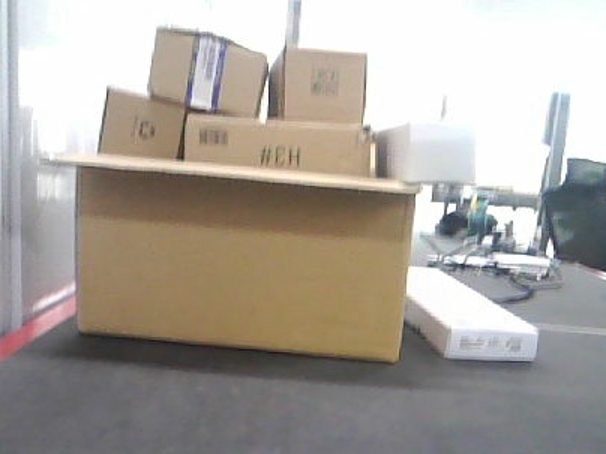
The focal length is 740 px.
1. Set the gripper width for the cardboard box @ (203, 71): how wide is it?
0.092 m
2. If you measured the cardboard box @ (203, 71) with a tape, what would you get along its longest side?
I'd guess 0.151 m.
